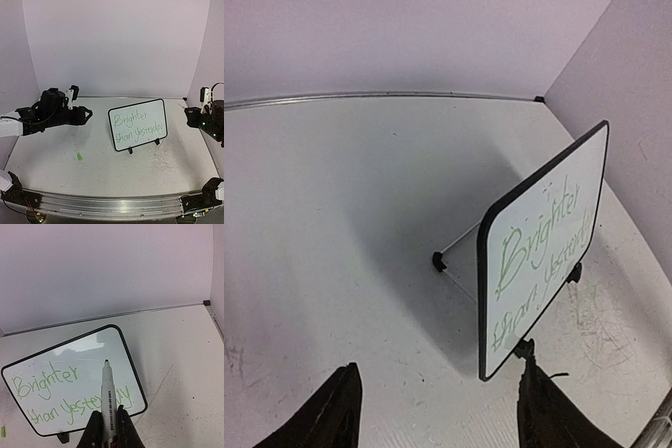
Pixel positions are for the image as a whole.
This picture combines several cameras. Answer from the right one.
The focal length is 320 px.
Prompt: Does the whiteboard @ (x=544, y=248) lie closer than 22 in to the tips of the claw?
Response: yep

